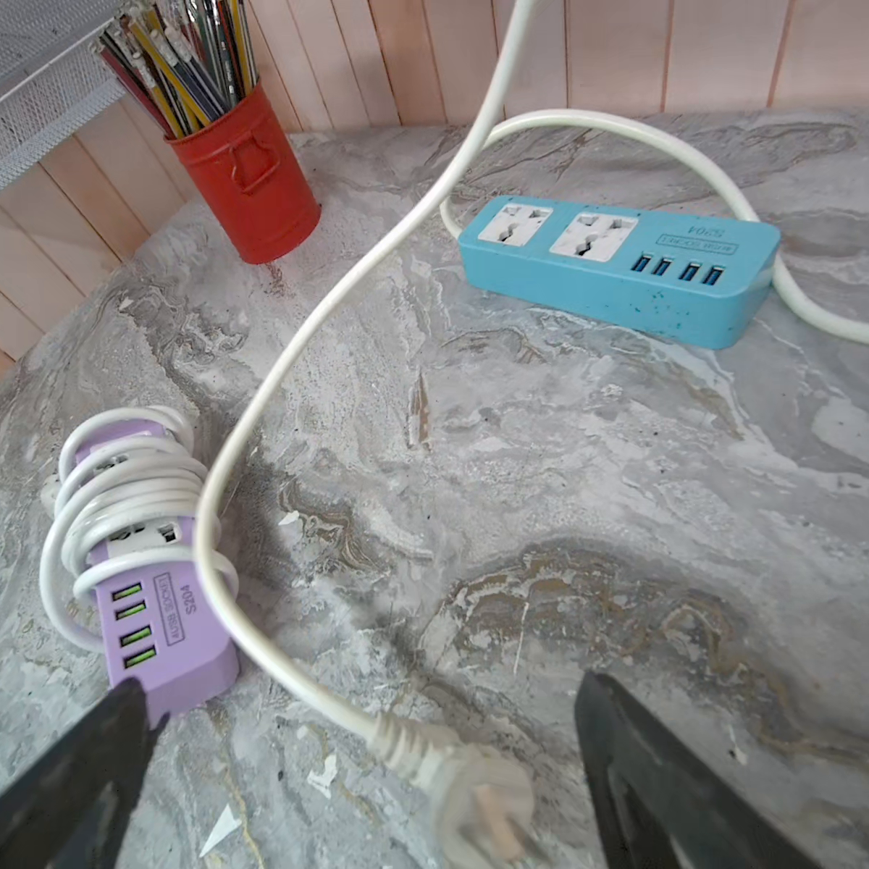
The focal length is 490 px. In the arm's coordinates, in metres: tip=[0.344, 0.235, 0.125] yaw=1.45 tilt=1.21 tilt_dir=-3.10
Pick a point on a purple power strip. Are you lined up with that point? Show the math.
Purple power strip: pixel (153, 602)
Spot straight below the gripper: (491, 783)
Offset right in the image ≈ -0.134 m
Offset up in the image ≈ 0.064 m
Image right, in the arm's axes = (cos(yaw), sin(yaw)) = (cos(1.45), sin(1.45)) = (0.121, 0.993)
Image up, in the arm's axes = (-sin(yaw), cos(yaw)) = (-0.993, 0.121)
Move = offset right × image right + offset up × image up = -0.134 × (0.121, 0.993) + 0.064 × (-0.993, 0.121) = (-0.080, -0.125) m
New position = tip + move = (0.344, 0.235) + (-0.080, -0.125) = (0.264, 0.110) m
Distance to move = √((-0.080)² + (-0.125)²) = 0.148 m
Lined up (within 0.02 m)? 0.148 ≥ 0.02, so no
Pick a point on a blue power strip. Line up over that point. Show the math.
Blue power strip: pixel (620, 263)
Spot straight below the gripper: (491, 783)
Offset right in the image ≈ 0.105 m
Offset up in the image ≈ 0.200 m
Image right, in the arm's axes = (cos(yaw), sin(yaw)) = (cos(1.45), sin(1.45)) = (0.121, 0.993)
Image up, in the arm's axes = (-sin(yaw), cos(yaw)) = (-0.993, 0.121)
Move = offset right × image right + offset up × image up = 0.105 × (0.121, 0.993) + 0.200 × (-0.993, 0.121) = (-0.186, 0.128) m
New position = tip + move = (0.344, 0.235) + (-0.186, 0.128) = (0.158, 0.363) m
Distance to move = √((-0.186)² + 0.128²) = 0.226 m
Lined up already (within 0.02 m)? 0.226 ≥ 0.02, so no
